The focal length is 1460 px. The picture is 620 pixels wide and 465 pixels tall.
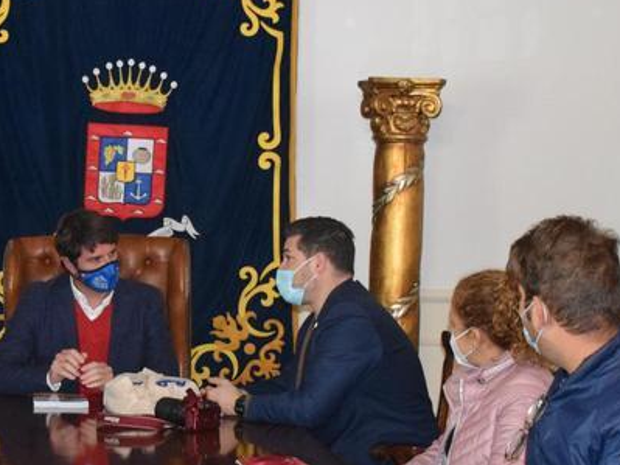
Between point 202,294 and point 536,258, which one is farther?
point 202,294

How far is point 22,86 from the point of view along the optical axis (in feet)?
19.1

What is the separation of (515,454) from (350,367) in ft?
2.58

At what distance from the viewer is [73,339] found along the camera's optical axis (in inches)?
181

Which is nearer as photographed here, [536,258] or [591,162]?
[536,258]

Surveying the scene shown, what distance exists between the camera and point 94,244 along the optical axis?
4.48 m

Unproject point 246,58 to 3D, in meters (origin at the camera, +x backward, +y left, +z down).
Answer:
(-5.96, 0.26, -0.70)

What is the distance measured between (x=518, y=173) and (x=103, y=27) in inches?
70.6

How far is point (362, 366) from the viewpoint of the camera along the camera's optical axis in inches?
160

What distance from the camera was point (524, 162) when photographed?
6156 mm

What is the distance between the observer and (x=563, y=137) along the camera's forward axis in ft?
20.3

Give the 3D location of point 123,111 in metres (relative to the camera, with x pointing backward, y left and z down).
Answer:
(-5.87, 0.75, -0.49)

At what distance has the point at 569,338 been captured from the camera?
2712 mm

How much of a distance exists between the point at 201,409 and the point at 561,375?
1.30 m

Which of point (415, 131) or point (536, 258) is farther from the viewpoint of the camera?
point (415, 131)

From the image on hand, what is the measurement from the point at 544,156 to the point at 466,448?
2892 millimetres

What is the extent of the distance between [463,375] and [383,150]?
2.17 m

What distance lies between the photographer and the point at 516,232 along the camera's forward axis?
20.2 feet

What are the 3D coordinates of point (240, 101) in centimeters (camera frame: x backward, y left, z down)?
(-595, 28, -52)

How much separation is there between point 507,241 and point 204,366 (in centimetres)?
134

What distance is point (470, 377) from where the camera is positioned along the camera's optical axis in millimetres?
3515
